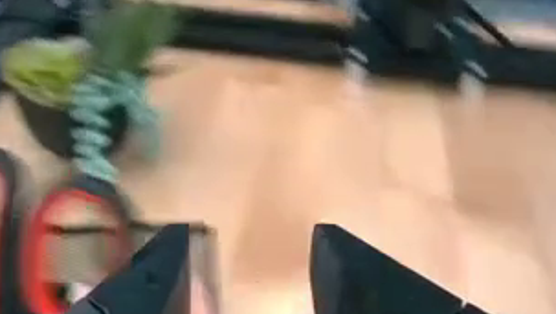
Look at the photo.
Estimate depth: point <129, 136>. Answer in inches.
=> 18.0
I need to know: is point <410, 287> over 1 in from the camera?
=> Yes.
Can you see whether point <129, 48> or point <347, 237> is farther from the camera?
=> point <129, 48>
